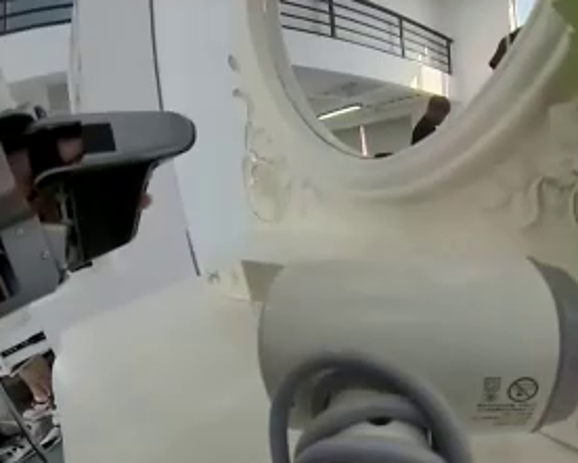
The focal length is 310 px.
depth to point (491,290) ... 0.09 meters
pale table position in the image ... (168,417)
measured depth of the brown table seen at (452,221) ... no brown table in this image
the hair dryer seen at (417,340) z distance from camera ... 0.09 meters
